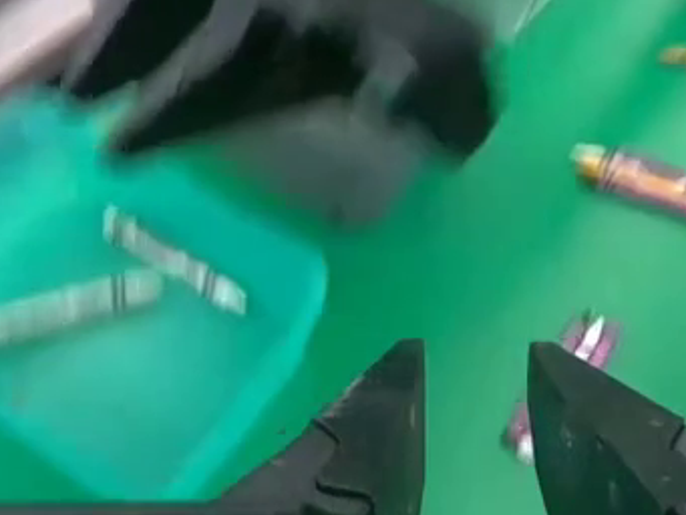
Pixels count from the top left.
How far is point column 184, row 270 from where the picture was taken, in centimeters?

36.0

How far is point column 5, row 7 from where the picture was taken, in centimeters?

170.7

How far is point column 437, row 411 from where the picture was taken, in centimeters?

33.1

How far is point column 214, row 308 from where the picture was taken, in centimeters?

35.3

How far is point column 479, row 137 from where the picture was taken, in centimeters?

19.8

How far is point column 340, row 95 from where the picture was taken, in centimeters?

22.0

